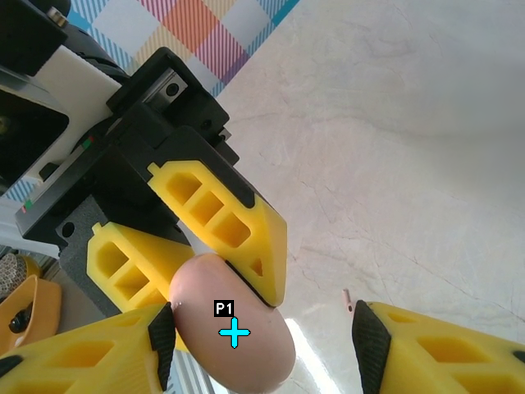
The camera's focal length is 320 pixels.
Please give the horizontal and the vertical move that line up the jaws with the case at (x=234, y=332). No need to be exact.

8 millimetres left and 3 millimetres down

